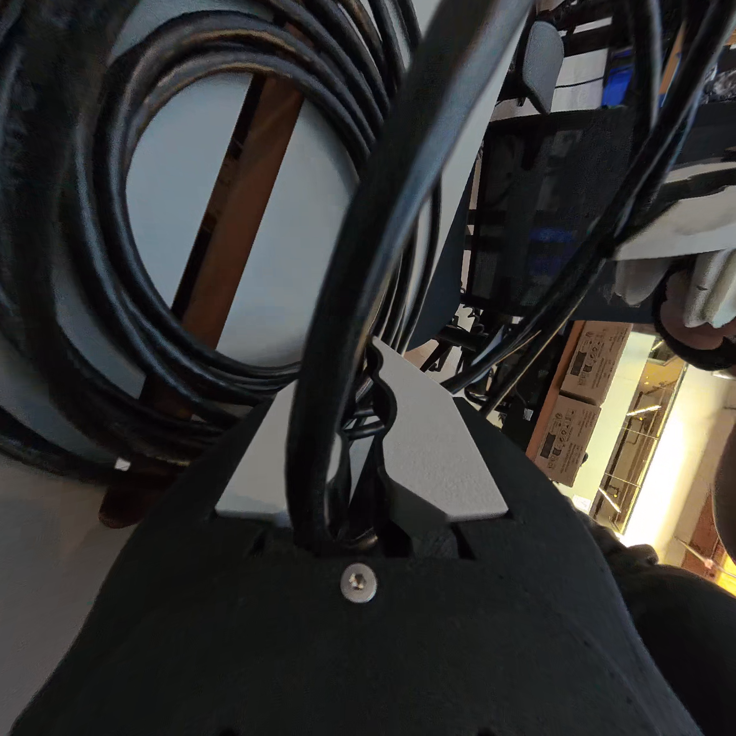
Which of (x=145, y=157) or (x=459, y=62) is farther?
(x=145, y=157)

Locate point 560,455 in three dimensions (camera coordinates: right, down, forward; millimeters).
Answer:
(648, 294, 1040)

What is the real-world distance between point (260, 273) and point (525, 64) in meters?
0.599

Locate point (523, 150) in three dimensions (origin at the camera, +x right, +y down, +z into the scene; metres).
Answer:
(0.371, -0.518, 0.736)

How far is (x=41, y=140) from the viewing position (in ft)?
0.227

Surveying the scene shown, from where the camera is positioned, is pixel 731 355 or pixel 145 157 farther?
pixel 731 355

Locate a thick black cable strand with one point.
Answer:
(338,398)

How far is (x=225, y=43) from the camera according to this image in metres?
0.090

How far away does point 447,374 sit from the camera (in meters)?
2.482

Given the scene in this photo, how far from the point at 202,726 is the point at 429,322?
823 millimetres

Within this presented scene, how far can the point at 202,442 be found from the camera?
0.121 metres

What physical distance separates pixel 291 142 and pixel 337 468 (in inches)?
5.01

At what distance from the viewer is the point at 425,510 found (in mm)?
66

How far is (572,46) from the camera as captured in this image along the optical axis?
169.6 centimetres

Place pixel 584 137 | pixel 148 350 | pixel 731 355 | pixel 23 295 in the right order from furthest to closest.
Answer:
pixel 584 137 → pixel 731 355 → pixel 148 350 → pixel 23 295

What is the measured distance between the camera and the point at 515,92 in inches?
23.02

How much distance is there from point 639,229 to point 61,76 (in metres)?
0.175

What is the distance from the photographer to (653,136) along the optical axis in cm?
9.3
